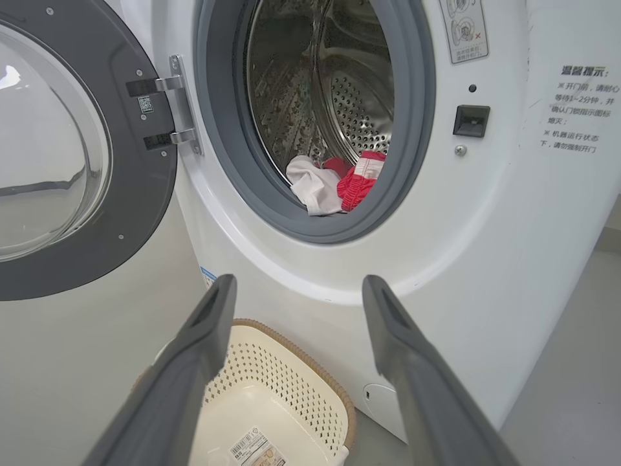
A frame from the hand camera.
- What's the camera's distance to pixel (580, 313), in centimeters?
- 70.2 cm
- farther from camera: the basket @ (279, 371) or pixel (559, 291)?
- the basket @ (279, 371)
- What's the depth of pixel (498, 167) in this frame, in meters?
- 0.239 m
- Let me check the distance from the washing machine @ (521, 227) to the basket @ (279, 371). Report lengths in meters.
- 0.429 m
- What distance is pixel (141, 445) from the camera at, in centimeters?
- 5.0 cm
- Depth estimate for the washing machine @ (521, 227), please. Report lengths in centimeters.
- 23.4 cm
